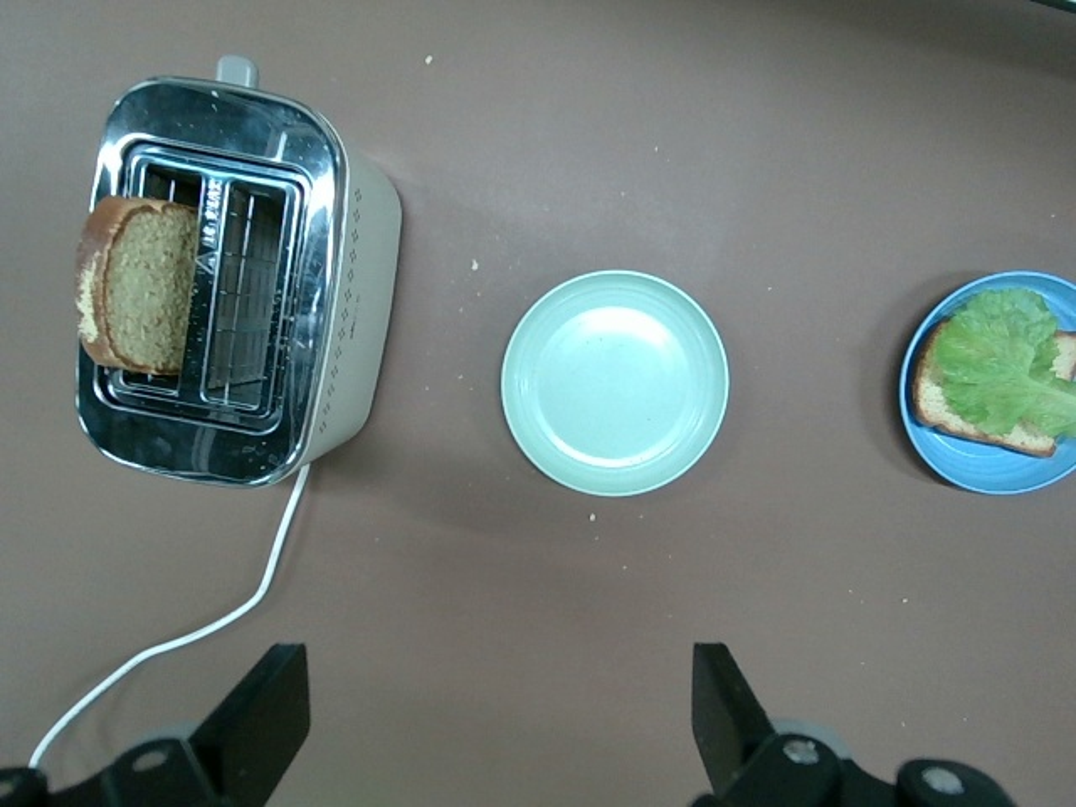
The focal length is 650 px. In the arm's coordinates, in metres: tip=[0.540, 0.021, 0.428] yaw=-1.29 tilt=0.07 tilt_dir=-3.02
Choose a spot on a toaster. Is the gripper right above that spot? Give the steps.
Toaster: pixel (300, 217)
Spot straight below the gripper: (537, 406)
Error right in the picture ≈ -0.137 m
Error up in the picture ≈ 0.146 m
Picture right, in the arm's axes = (cos(yaw), sin(yaw)) = (cos(-1.29), sin(-1.29)) = (0.277, -0.961)
Picture up, in the arm's axes = (-sin(yaw), cos(yaw)) = (0.961, 0.277)
Move = error right × picture right + error up × picture up = -0.137 × (0.277, -0.961) + 0.146 × (0.961, 0.277) = (0.102, 0.172) m
Goal = tip + move = (0.540, 0.021) + (0.102, 0.172) = (0.642, 0.193) m
Distance to move = √(0.102² + 0.172²) = 0.200 m
Lined up (within 0.02 m)? 0.200 ≥ 0.02, so no
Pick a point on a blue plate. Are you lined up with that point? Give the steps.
Blue plate: pixel (614, 374)
Spot straight below the gripper: (537, 406)
Error right in the picture ≈ 0.070 m
Error up in the picture ≈ 0.028 m
Picture right, in the arm's axes = (cos(yaw), sin(yaw)) = (cos(-1.29), sin(-1.29)) = (0.277, -0.961)
Picture up, in the arm's axes = (-sin(yaw), cos(yaw)) = (0.961, 0.277)
Move = error right × picture right + error up × picture up = 0.070 × (0.277, -0.961) + 0.028 × (0.961, 0.277) = (0.046, -0.060) m
Goal = tip + move = (0.540, 0.021) + (0.046, -0.060) = (0.586, -0.039) m
Distance to move = √(0.046² + (-0.060)²) = 0.076 m
Lined up (within 0.02 m)? 0.076 ≥ 0.02, so no
